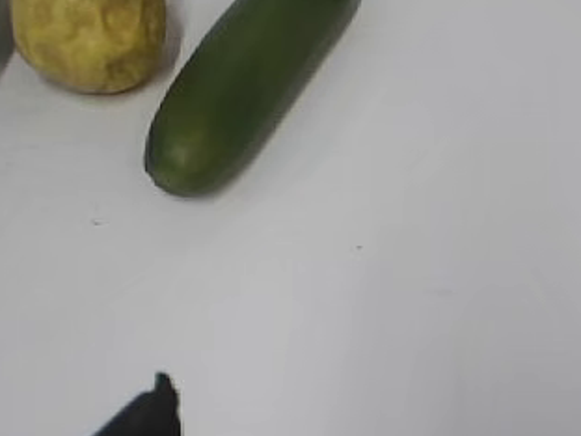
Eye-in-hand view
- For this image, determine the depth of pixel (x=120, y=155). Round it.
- About 0.44 m from the camera.
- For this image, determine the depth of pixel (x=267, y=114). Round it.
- About 0.43 m from the camera.
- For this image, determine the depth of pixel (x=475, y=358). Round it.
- About 0.37 m from the camera.
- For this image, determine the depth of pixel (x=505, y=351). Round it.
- About 0.37 m from the camera.
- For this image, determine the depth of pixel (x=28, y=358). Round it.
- About 0.38 m from the camera.
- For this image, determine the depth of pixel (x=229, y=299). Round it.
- About 0.39 m from the camera.
